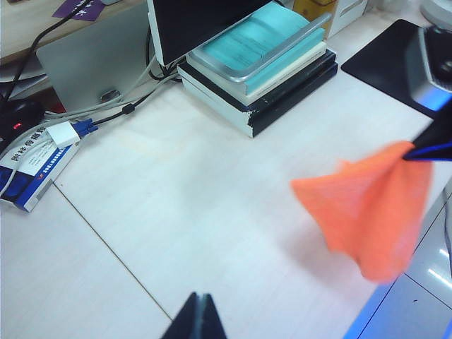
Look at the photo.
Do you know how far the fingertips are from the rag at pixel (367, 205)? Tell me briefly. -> Estimated at 33.1 centimeters.
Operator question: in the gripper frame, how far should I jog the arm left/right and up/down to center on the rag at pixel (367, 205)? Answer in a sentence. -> It's 16.7 centimeters to the right and 14.1 centimeters down.
